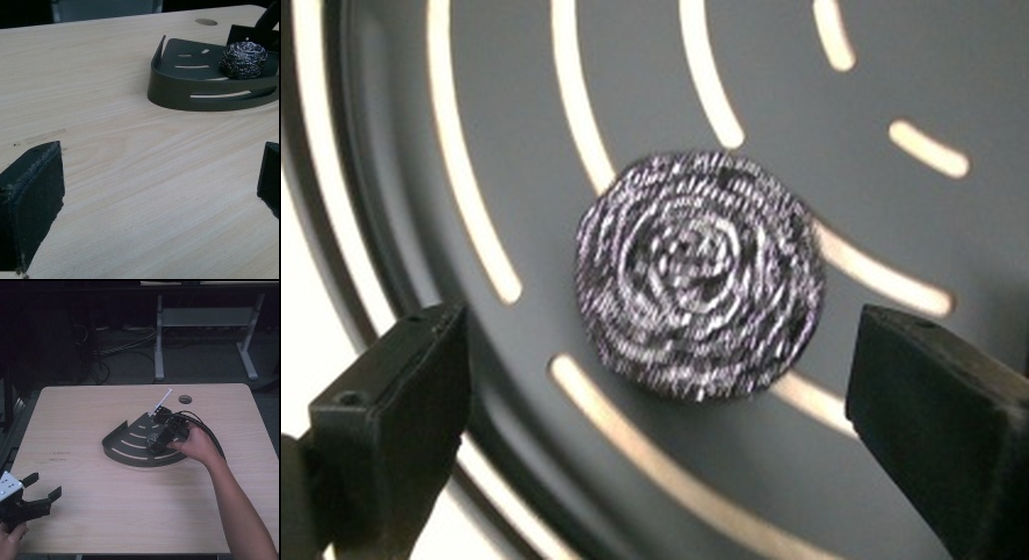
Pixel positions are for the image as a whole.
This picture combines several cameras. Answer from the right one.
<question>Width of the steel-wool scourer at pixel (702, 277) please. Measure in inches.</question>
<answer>2.2in</answer>
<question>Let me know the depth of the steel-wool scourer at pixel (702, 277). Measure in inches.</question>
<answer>4.7in</answer>
